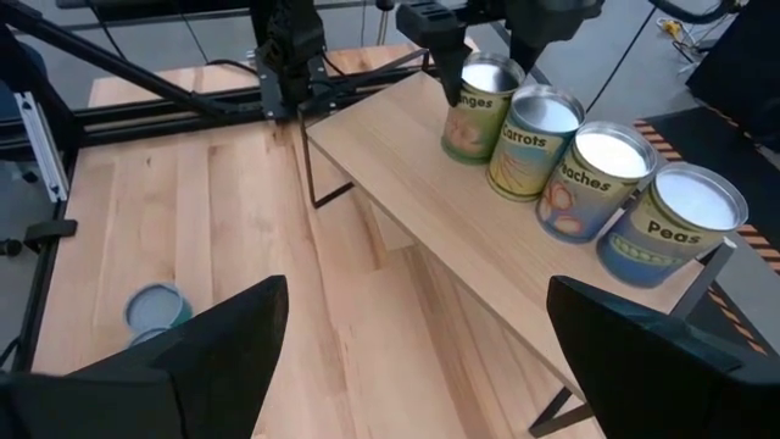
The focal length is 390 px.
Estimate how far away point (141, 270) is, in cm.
51.3
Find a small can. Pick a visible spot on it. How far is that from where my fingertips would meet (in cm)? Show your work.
Where the fingertips would meet: at (423, 290), depth ≈ 10.9 cm
Small can: at (689, 207), depth ≈ 30.3 cm
Forward = object depth − fingertip depth = 30.3 − 10.9 = 19.4 cm
Right of the fingertips ≈ 22.6 cm
Down from the fingertips ≈ -3.0 cm
Straight-line distance = √(forward² + right² + down²) = √(19.4² + 22.6² + (-3.0)²) = 29.9 cm
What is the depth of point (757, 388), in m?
0.053
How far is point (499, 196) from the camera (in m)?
0.425
